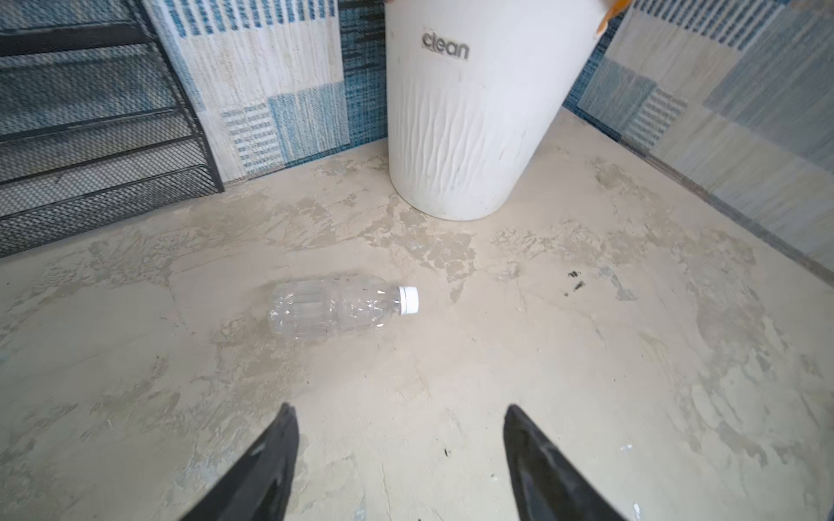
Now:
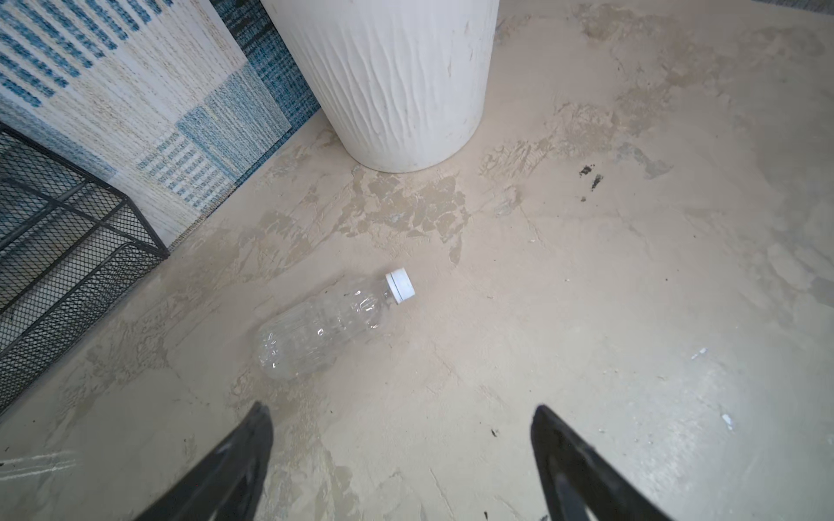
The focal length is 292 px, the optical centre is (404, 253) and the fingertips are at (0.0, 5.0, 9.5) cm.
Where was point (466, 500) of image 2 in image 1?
[405, 503]
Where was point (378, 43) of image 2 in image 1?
[462, 115]
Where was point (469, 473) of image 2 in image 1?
[415, 480]
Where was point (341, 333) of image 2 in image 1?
[348, 319]
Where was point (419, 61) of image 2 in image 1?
[484, 140]
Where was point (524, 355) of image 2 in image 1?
[489, 396]
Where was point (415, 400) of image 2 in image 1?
[386, 400]
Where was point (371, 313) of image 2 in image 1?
[379, 313]
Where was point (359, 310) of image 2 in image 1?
[371, 306]
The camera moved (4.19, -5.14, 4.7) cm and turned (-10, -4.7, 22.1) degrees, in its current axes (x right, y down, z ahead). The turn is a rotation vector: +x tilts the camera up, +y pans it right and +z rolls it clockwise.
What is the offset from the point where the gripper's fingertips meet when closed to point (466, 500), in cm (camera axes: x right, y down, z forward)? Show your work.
In image 1: (405, 503)
Lens distortion: small
Corrected for the turn = (405, 503) rotated by (10, 4.7, -22.1) degrees = (503, 409)
Parallax in y = 409 - 500 = -91 px
Pixels from centre = 409 - 253 = 156 px
Depth = (focal length * move down - pixels from centre * move ahead) / parallax = (292 * (-5.14) - 156 * 4.7) / (-91) = (-1500.88 - 733.2) / (-91) = -2234.08 / (-91) = 24.6 cm
Right of the camera: about 5.3 cm
Down from the camera: about 19.6 cm
Offset = (right, down, depth) - fingertips = (5.3, 19.6, 24.6) - (0.0, 5.0, 9.5) = (5.3, 14.6, 15.1) cm
Between the fingers? no
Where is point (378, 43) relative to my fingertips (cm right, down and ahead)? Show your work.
In image 1: (462, 115)
Lens distortion: small, but non-square pixels can throw off triangulation
Estimated depth: about 24.4 cm
Right of the camera: about -2.1 cm
Down from the camera: about -16.4 cm
Offset = (right, down, depth) - fingertips = (-2.1, -16.4, 24.4) - (0.0, 5.0, 9.5) = (-2.1, -21.4, 14.9) cm
Between the fingers? no
